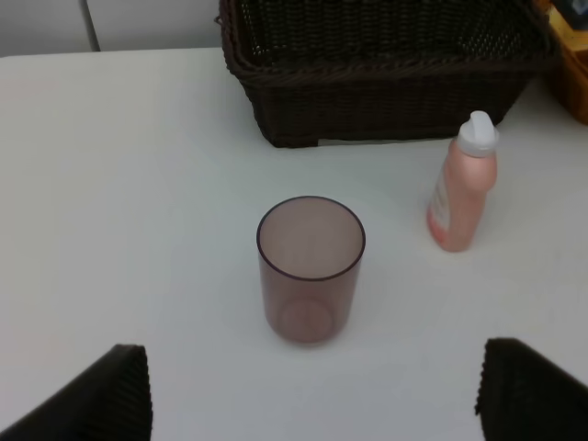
Suppose I flip the picture like a mirror. Where does the pink bottle at (x=469, y=174) land relative to the mauve cup: right or left?
=> left
If the two objects switched spots, which would shift left in the camera's view, the pink bottle at (x=469, y=174) or the mauve cup?
=> the pink bottle
